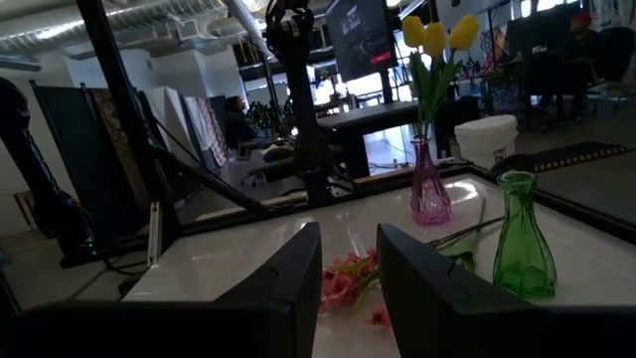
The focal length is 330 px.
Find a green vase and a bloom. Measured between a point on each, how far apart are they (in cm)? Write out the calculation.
Green vase: pixel (524, 271), depth ≈ 34.1 cm
Bloom: pixel (433, 44), depth ≈ 46.3 cm
Gap in the image plane ≈ 29.7 cm
Depth gap = 46.3 - 34.1 = 12.2 cm
Distance = sqrt(gap in the image plane^2 + depth gap^2) = sqrt(29.7^2 + 12.2^2) = 32.1 cm
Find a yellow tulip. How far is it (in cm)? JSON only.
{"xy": [464, 31], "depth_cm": 44.3}
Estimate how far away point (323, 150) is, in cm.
72.0
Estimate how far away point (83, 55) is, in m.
4.380
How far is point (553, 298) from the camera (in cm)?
33.3
